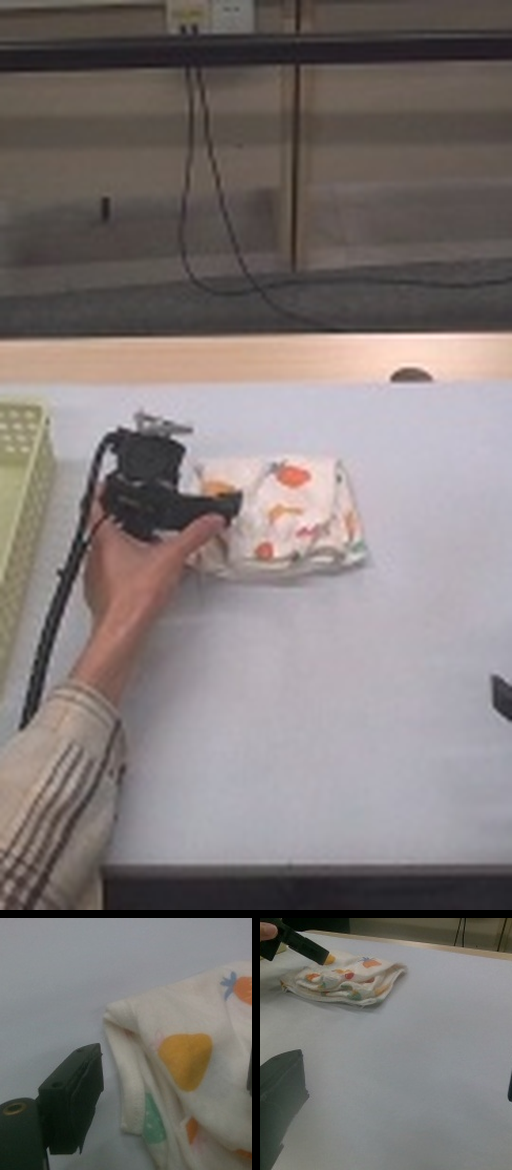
Find the distance between pixel column 161, row 943 and the cloth at pixel column 204, row 1070. Answer: 12.0 cm
Find the distance between pixel column 115, row 1130 and pixel column 154, row 936. Answer: 15.3 cm
Find the distance between pixel column 78, row 966 and pixel column 149, row 1069. Answer: 9.4 cm
Find the distance between pixel column 87, row 1005 and pixel column 45, row 1125. Answer: 9.2 cm
Estimate how far from the lens the cloth at pixel column 204, row 1070 is. Answer: 10.8 cm
